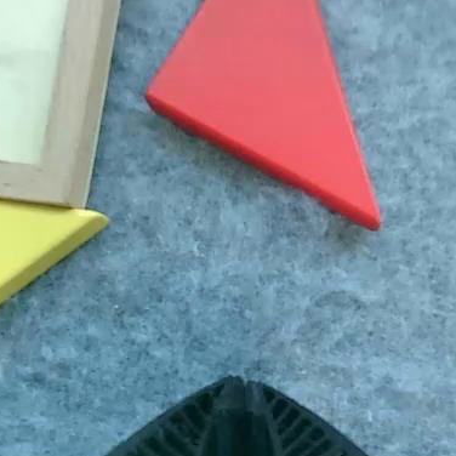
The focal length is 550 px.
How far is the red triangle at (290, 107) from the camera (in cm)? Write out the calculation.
Physical size: about 3.6 cm
Edge pixels: (257, 168), (328, 39)
Size in pixels = sqrt((328 - 257)^2 + (168 - 39)^2) = 147 px
Distance = focal length * physical size / size in pixels = 550 * 3.6 / 147 = 13.5 cm
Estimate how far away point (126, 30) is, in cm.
14.8
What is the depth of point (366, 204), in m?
0.129
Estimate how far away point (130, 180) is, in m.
0.143
